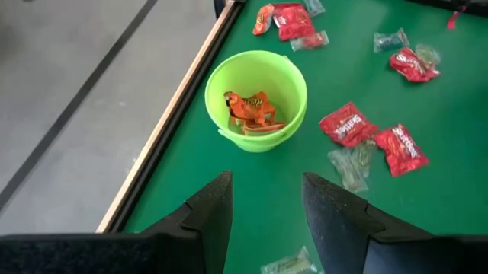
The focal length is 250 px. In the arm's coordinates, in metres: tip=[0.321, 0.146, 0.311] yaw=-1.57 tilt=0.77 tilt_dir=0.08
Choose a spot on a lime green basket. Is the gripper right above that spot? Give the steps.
Lime green basket: at (256, 71)
Spot straight below the gripper: (268, 231)
Offset right in the image ≈ -0.012 m
Offset up in the image ≈ 0.245 m
Image right, in the arm's axes = (cos(yaw), sin(yaw)) = (cos(-1.57), sin(-1.57)) = (0.001, -1.000)
Image up, in the arm's axes = (-sin(yaw), cos(yaw)) = (1.000, 0.001)
Move = offset right × image right + offset up × image up = -0.012 × (0.001, -1.000) + 0.245 × (1.000, 0.001) = (0.245, 0.012) m
Target = tip + move = (0.321, 0.146) + (0.245, 0.012) = (0.566, 0.158) m
Length of the move = √(0.245² + 0.012²) = 0.245 m
Lined up (within 0.02 m)? 0.245 ≥ 0.02, so no
